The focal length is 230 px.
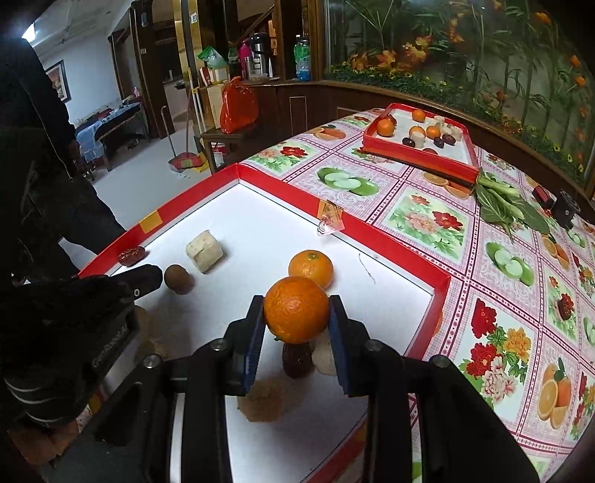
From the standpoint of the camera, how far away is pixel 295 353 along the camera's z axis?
0.13 meters

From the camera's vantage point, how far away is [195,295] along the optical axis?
0.570 feet

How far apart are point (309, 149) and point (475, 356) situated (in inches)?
13.84

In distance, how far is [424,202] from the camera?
25.6cm

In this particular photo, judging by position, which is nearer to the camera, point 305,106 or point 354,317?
point 354,317

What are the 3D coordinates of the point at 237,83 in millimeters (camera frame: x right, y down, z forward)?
(-335, -944, 1066)

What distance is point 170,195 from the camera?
1665 millimetres

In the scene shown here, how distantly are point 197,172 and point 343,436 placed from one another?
212.6cm

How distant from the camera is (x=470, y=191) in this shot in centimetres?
27.5

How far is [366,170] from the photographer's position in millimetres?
309

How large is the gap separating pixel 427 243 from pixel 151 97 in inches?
147.22

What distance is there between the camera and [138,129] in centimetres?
266.4

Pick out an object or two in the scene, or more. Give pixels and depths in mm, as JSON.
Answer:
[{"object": "orange", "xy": [296, 309], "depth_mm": 100}, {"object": "red-rimmed tray", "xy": [390, 241], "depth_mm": 178}]

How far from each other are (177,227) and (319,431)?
23.3 centimetres

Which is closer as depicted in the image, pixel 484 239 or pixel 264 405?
pixel 264 405

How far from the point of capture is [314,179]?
295mm

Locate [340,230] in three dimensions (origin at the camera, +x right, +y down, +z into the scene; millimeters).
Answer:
(42, -13, 210)

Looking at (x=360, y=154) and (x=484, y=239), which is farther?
(x=360, y=154)
